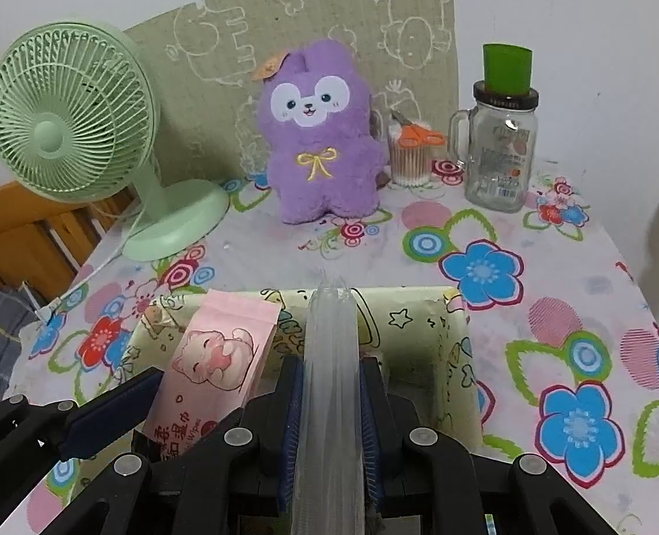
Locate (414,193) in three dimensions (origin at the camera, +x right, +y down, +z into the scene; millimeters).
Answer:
(106, -93, 432)

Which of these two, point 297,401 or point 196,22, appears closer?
point 297,401

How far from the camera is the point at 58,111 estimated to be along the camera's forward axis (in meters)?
0.240

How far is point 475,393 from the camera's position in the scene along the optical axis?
143 millimetres

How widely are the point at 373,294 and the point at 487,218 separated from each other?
24.9cm

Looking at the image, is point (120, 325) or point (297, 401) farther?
point (120, 325)

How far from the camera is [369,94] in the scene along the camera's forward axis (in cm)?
38.5

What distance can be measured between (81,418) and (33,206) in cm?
73.7

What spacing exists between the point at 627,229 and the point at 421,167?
47.6cm

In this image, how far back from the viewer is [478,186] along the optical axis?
0.372 metres

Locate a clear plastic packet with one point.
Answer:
(329,392)

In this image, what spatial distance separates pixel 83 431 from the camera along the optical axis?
9.4 cm

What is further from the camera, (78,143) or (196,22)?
(196,22)

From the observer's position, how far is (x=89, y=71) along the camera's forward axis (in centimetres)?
23.2

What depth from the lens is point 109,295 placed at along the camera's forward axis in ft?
1.268

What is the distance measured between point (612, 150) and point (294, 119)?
501mm

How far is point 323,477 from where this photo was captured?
0.097 meters

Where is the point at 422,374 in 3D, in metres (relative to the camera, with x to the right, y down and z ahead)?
(0.064, 0.073, 0.234)
